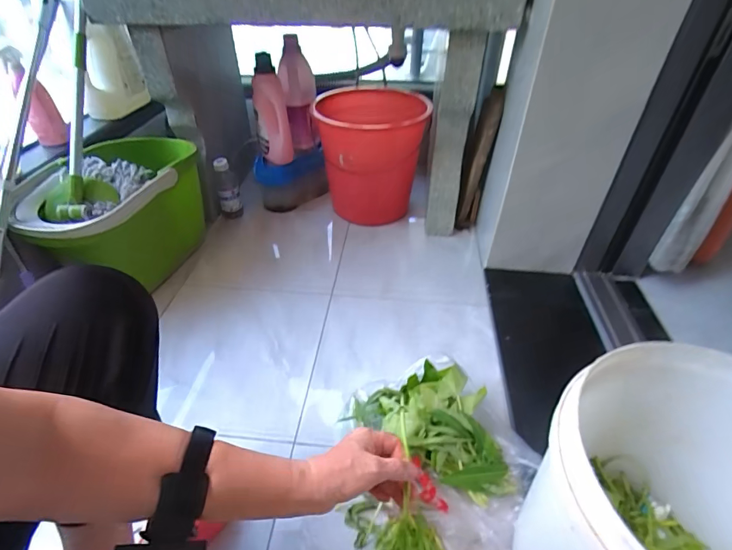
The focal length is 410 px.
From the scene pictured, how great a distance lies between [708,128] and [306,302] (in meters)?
0.94

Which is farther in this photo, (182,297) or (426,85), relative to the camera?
(426,85)

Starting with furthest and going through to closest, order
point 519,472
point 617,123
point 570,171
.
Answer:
point 570,171 > point 617,123 > point 519,472

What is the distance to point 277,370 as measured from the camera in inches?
34.31

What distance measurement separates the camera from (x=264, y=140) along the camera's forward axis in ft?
4.12

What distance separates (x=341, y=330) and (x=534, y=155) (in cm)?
61.1

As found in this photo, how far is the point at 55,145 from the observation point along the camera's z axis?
107.9 centimetres

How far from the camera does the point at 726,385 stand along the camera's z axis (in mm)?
484

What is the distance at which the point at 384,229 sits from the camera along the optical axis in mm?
1284

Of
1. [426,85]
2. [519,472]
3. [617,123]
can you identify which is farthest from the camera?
[426,85]

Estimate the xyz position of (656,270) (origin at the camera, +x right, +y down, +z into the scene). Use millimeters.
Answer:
(716, -10, 1000)

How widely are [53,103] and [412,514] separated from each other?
1.24 metres

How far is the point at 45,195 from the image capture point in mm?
923

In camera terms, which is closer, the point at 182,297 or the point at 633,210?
the point at 633,210

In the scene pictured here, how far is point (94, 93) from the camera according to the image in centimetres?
122.1

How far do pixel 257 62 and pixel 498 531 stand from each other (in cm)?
141.7

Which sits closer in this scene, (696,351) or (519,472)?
(696,351)

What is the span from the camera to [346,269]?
111.4 centimetres

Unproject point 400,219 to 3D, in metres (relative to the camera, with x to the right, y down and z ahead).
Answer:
(0.111, -0.180, 1.308)

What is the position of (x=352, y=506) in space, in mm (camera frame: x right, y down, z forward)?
(-21, 369, 647)

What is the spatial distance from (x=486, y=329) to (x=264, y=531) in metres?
0.61

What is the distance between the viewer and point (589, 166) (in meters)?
0.93

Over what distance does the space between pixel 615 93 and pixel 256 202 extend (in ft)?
3.40
